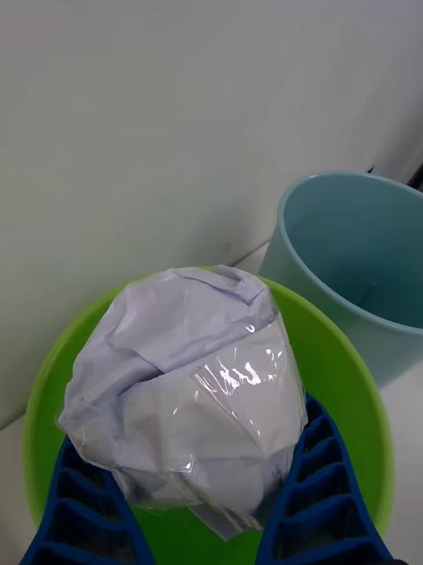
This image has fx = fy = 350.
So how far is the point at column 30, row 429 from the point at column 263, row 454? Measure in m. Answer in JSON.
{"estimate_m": 0.122}

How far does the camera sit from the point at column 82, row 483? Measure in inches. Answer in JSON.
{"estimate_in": 3.7}

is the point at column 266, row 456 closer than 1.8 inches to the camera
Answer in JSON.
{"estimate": false}

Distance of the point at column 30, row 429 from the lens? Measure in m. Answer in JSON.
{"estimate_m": 0.160}

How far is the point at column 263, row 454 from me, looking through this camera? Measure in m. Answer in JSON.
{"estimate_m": 0.090}

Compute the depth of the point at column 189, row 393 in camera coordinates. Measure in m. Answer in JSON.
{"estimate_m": 0.088}

